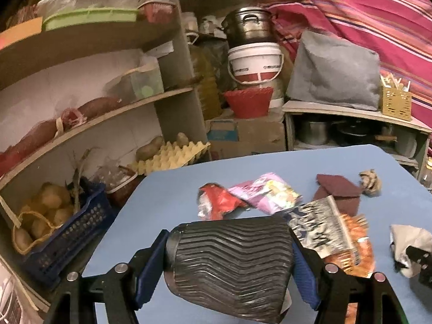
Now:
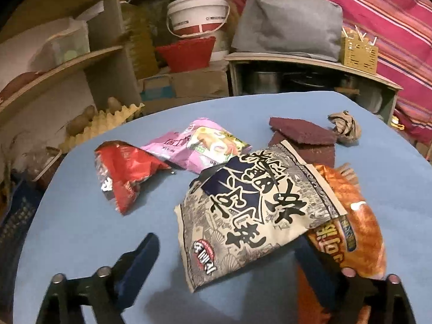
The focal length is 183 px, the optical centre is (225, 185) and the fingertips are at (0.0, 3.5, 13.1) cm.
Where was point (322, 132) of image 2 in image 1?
[352, 187]
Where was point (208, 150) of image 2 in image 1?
[275, 197]
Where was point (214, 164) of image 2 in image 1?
[279, 208]
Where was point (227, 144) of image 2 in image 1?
[287, 194]
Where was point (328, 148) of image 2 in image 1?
[355, 199]
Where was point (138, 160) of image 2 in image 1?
[226, 198]
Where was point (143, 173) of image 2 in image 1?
[229, 208]
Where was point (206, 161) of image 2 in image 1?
[272, 204]
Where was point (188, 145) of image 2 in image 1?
[261, 193]
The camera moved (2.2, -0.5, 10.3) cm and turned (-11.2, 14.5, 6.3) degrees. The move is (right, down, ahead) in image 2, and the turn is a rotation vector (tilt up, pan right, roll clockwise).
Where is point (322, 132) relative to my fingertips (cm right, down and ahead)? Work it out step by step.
In image 1: (352, 187)
Lens distortion: too large to triangulate
Depth by eye ≈ 20.7 cm
Right of the camera ≈ 12.6 cm
Down from the camera ≈ -7.0 cm
Offset = (right, down, depth) - fingertips = (12.6, -7.0, 20.7) - (0.0, 3.5, 13.1) = (12.6, -10.5, 7.6) cm
Between the fingers? no
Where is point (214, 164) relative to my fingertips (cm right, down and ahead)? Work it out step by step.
In image 1: (279, 208)
Lens distortion: too large to triangulate
Depth by eye ≈ 19.1 cm
Right of the camera = (x - centre x) × depth / focal length = (214 - 225) × 19.1 / 183 = -1.1 cm
Down from the camera = (y - centre y) × depth / focal length = (164 - 185) × 19.1 / 183 = -2.2 cm
Offset = (right, down, depth) - fingertips = (-1.1, -2.2, 19.1) - (0.0, 3.5, 13.1) = (-1.1, -5.7, 6.0) cm
Between the fingers? no
